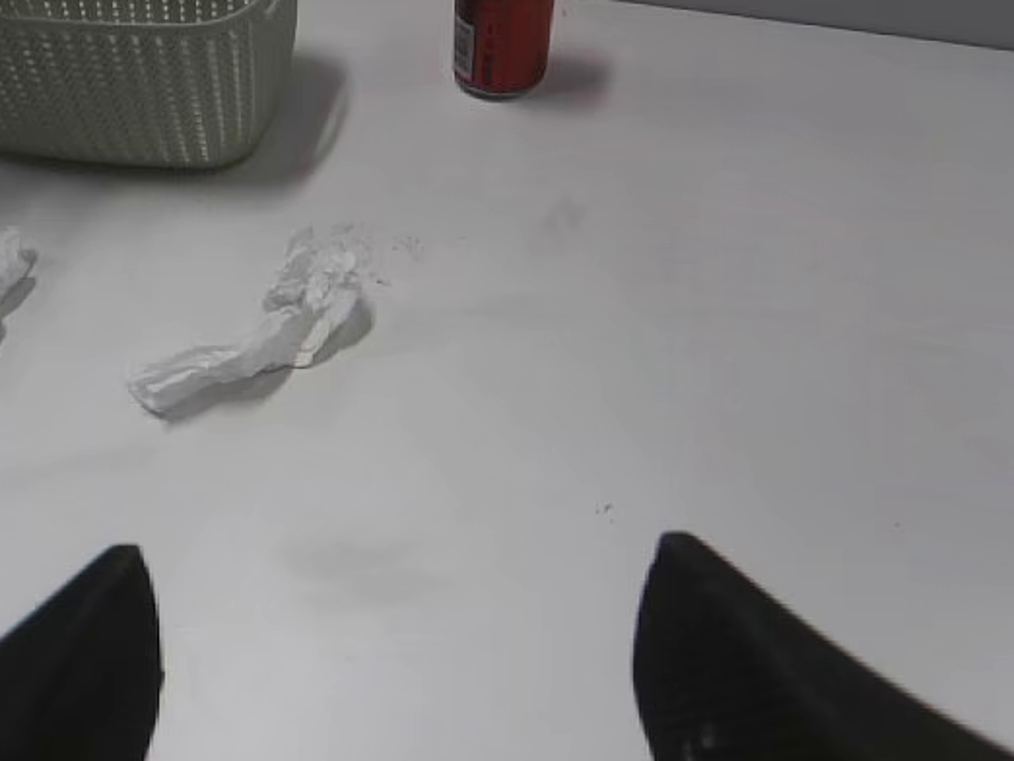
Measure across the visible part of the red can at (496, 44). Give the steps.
Physical size ≈ 5.4 cm
Endpoints: (453, 44), (548, 44)
Size in the image = 548 − 453 = 95 px
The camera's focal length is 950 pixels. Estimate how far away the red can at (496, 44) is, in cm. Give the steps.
Distance = focal length × physical size / size in the image = 950 × 5.4 / 95 = 54.0 cm
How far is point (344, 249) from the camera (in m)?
0.479
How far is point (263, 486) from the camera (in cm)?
38.9
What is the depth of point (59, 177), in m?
0.519
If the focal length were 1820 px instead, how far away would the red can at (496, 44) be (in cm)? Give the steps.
Distance = focal length × physical size / size in the image = 1820 × 5.4 / 95 = 103.5 cm
